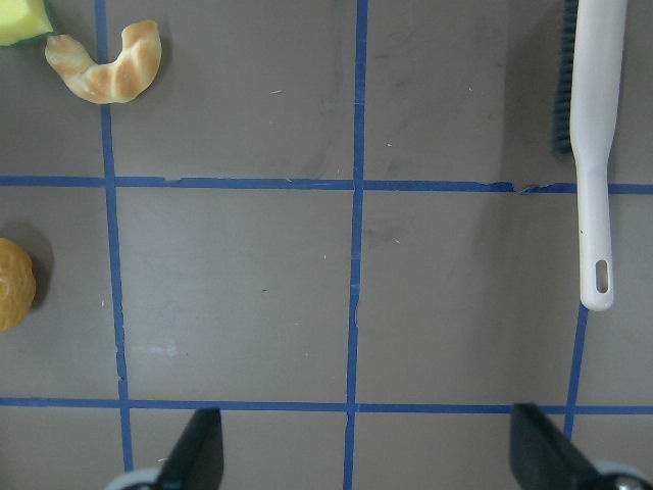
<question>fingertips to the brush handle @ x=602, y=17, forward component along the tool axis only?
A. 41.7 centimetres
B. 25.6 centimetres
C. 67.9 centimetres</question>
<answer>B.</answer>
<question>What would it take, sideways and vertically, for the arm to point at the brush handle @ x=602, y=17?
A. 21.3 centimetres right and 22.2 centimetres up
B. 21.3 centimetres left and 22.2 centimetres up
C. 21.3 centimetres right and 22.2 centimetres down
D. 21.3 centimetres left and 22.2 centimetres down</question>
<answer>A.</answer>
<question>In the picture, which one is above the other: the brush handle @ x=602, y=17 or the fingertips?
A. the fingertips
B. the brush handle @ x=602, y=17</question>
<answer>B.</answer>
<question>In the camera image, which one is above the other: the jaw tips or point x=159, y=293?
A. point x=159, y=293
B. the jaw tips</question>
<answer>A.</answer>
